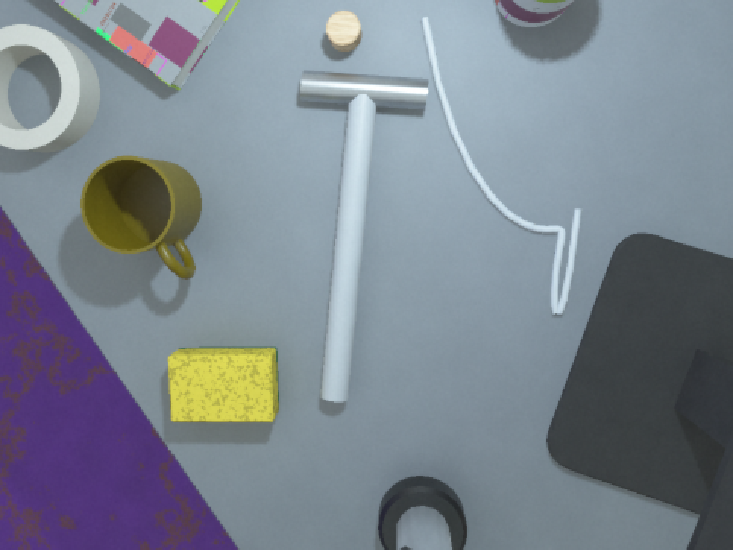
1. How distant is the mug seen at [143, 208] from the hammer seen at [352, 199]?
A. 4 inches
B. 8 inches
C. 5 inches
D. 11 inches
B
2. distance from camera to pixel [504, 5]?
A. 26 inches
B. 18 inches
A
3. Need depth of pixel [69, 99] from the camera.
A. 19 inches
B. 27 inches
B
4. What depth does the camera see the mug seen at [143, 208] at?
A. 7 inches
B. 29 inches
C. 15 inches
B
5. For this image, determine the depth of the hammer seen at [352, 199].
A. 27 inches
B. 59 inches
A
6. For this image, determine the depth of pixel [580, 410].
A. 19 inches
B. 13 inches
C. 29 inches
C
